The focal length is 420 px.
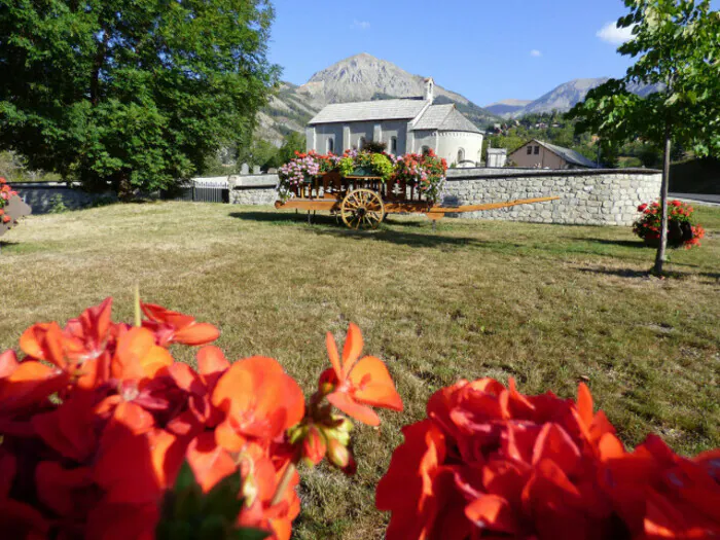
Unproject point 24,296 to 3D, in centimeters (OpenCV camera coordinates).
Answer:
(-391, 31, 495)

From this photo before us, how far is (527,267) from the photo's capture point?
6695 mm

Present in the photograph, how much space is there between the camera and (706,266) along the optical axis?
23.0 feet

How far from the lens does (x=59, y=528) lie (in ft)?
1.31

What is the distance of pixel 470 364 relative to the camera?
3.22 metres

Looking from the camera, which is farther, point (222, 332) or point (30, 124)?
point (30, 124)

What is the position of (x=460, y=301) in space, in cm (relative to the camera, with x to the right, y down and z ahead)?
(114, 36, 483)

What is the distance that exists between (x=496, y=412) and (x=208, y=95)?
20.7m

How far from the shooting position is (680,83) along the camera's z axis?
5730mm

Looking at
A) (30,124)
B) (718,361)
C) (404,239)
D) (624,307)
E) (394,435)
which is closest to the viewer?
(394,435)

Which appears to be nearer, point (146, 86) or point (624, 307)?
point (624, 307)

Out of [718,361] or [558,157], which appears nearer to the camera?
[718,361]

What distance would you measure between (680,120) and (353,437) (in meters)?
6.40

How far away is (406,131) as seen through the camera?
48000 mm

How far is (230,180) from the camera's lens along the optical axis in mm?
20766

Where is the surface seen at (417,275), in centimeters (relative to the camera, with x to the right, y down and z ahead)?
(83, 7, 615)

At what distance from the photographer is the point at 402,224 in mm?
12492

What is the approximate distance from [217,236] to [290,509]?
10039 mm

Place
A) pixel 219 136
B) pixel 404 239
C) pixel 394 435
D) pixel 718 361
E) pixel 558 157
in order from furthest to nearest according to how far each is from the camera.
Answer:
pixel 558 157 → pixel 219 136 → pixel 404 239 → pixel 718 361 → pixel 394 435

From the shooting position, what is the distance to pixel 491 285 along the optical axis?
5.59 m

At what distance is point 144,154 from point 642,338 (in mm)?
18731

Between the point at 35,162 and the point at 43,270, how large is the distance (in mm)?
15875

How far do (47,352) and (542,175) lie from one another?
16.8 m
